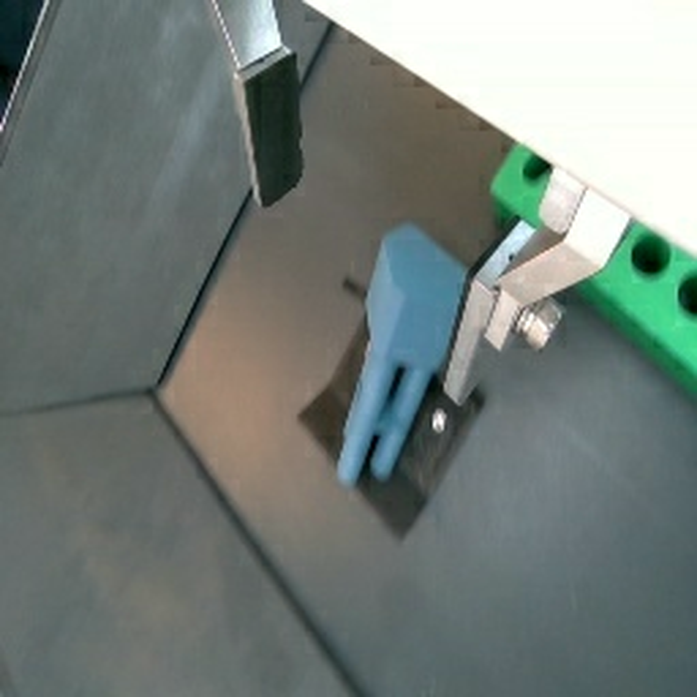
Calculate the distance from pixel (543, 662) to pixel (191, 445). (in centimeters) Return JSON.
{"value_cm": 37.0}
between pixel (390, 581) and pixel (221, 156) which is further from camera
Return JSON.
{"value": "pixel (221, 156)"}
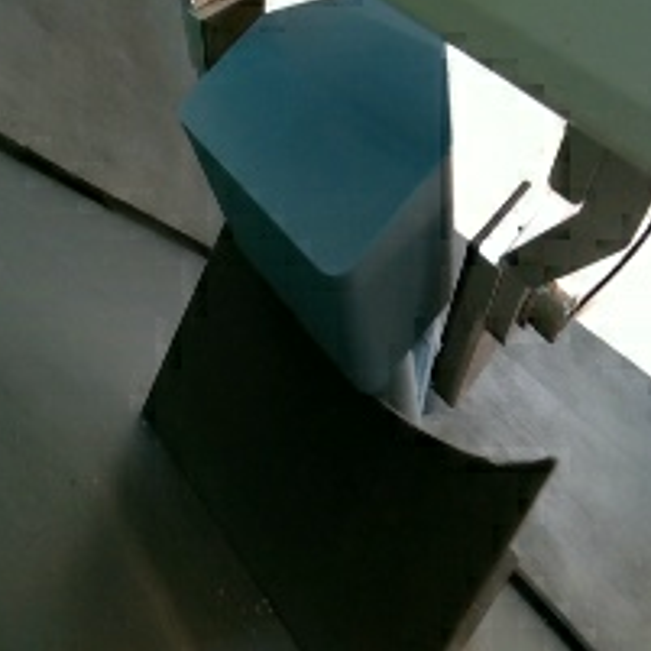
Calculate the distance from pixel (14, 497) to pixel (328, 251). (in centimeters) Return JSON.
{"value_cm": 9.4}
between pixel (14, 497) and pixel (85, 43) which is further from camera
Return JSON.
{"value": "pixel (85, 43)"}
